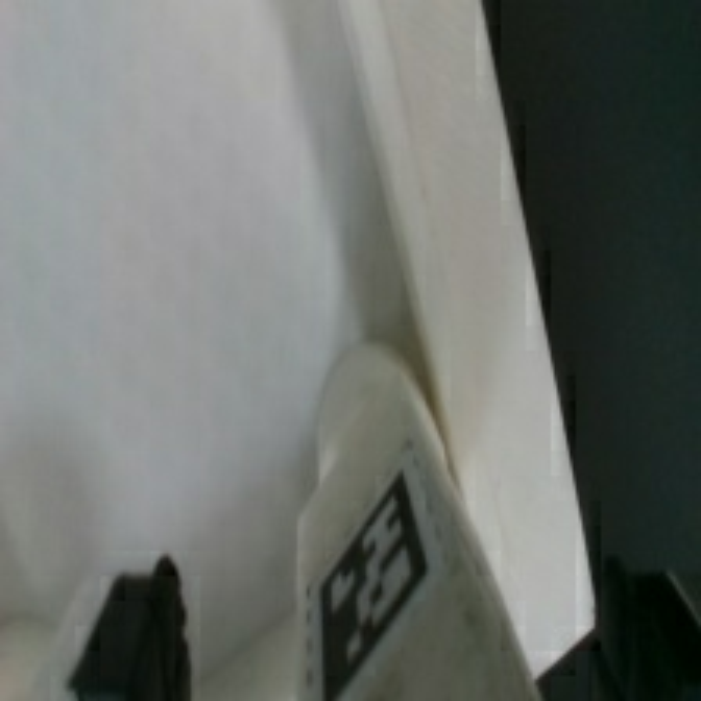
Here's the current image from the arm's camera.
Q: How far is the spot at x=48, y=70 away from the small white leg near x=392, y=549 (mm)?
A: ~113 millimeters
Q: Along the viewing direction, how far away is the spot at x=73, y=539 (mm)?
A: Approximately 145 millimeters.
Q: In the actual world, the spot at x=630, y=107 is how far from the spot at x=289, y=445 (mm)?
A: Looks like 114 millimeters.
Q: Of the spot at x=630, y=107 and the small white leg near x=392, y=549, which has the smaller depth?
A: The small white leg near x=392, y=549 is closest.
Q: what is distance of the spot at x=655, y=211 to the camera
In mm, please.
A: About 149 millimeters from the camera.
